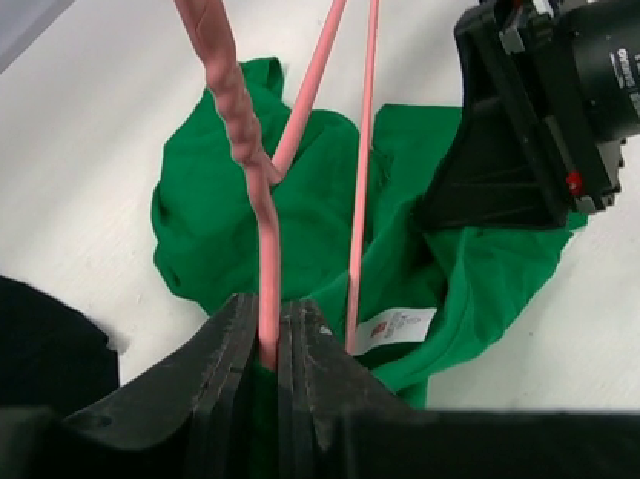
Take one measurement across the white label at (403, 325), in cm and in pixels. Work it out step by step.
Actual size ~ 4.1 cm
Opposite edges: (356, 336), (432, 319)
Apparent size = sqrt((432 - 356)**2 + (336 - 319)**2) = 78 px
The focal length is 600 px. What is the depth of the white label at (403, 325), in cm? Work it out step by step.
Distance from the camera = focal length * actual size / apparent size = 600 * 4.1 / 78 = 31.5 cm
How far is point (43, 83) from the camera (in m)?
0.552
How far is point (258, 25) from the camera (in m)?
0.524
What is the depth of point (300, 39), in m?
0.512
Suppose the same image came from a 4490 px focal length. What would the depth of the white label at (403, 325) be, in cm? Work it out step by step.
Distance from the camera = focal length * actual size / apparent size = 4490 * 4.1 / 78 = 236.0 cm
